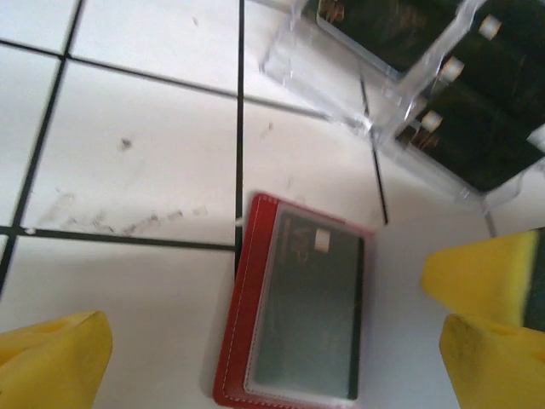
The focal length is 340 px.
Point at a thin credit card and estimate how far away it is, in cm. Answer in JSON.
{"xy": [307, 334], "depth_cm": 16.2}
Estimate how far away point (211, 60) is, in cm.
21.9
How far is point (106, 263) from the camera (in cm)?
15.1
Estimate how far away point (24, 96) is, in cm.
16.6
